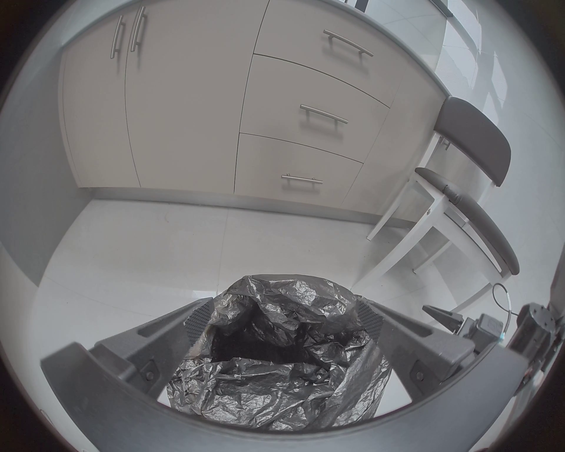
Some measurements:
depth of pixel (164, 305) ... 31.5 cm
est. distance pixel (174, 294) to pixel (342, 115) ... 71.6 cm
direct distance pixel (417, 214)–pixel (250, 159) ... 103.6 cm
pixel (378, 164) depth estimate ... 52.3 cm
